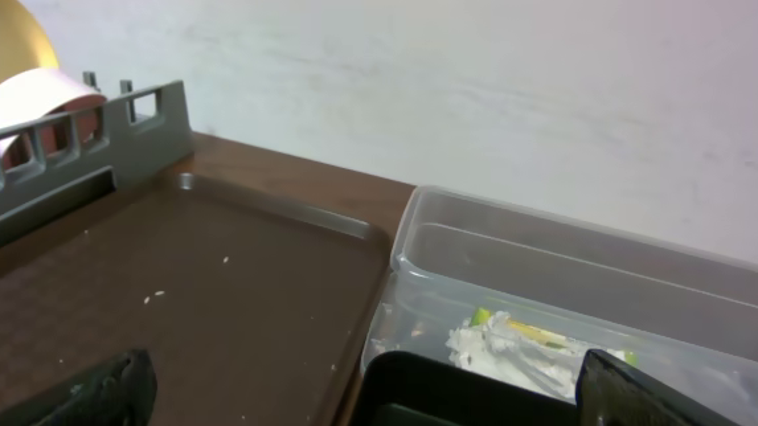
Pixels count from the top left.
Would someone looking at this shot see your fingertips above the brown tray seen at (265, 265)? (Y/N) N
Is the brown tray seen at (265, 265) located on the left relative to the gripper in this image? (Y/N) Y
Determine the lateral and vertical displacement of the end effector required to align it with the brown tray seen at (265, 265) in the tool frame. left by 8.9 cm, down by 12.5 cm
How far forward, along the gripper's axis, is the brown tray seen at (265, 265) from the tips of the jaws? about 27.5 cm
